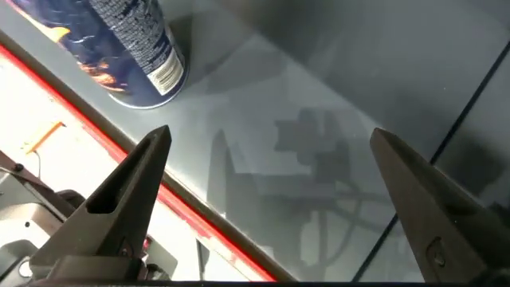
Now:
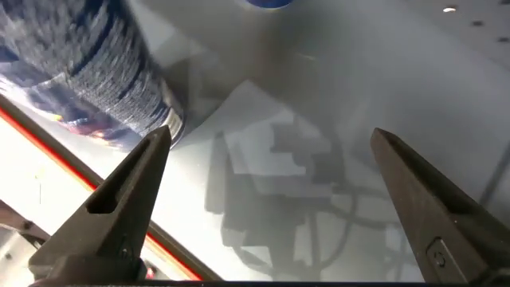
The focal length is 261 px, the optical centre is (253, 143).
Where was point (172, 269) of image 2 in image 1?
hidden
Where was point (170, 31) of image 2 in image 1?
out of view
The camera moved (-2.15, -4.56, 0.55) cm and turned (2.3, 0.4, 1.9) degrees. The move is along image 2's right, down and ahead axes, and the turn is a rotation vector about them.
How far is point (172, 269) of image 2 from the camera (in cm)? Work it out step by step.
Same point in image 1: hidden, so can't triangulate
Depth by eye ≈ 20.4 cm
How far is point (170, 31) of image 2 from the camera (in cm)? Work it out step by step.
Same point in image 1: out of view, so can't triangulate
Depth by eye ≈ 22.8 cm
